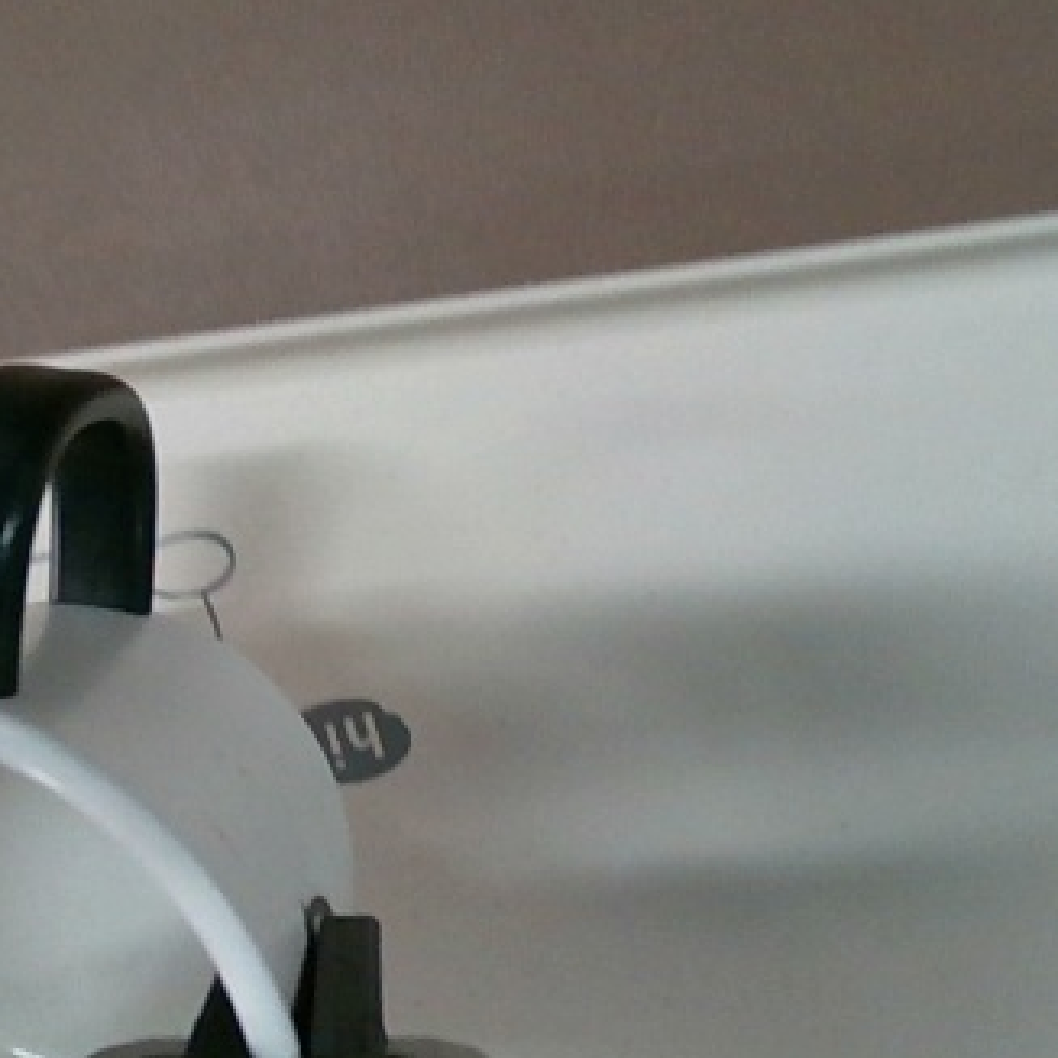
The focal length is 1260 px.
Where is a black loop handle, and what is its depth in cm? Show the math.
Pixel: (21, 431)
Endpoints: (5, 693), (30, 367)
Span in pixels = √((30 - 5)² + (693 - 367)²) = 327 px
Physical span ≈ 3.8 cm
Depth = focal length × physical span / span in pixels = 1260 × 3.8 / 327 = 14.6 cm
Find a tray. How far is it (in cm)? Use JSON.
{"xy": [846, 668], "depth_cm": 23.6}
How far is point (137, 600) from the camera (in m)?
0.178
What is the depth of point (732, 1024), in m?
0.241
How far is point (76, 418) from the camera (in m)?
0.145
